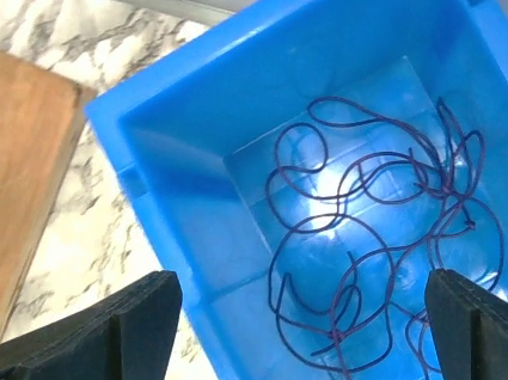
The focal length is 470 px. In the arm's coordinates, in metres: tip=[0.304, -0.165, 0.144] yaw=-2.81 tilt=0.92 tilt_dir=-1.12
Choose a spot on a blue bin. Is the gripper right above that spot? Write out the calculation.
Blue bin: at (396, 25)
Going straight down, the gripper lands at: (343, 261)
Gap right in the picture ~ 0.032 m
Gap up in the picture ~ 0.114 m
Picture right, in the arm's axes = (cos(yaw), sin(yaw)) = (cos(-2.81), sin(-2.81)) = (-0.946, -0.326)
Picture up, in the arm's axes = (-sin(yaw), cos(yaw)) = (0.326, -0.946)
Move = gap right * picture right + gap up * picture up = 0.032 * (-0.946, -0.326) + 0.114 * (0.326, -0.946) = (0.007, -0.118) m
Goal = tip + move = (0.304, -0.165) + (0.007, -0.118) = (0.311, -0.283) m
Length of the move = sqrt(0.007**2 + (-0.118)**2) = 0.118 m
Lined up (within 0.02 m)? 0.118 >= 0.02, so no
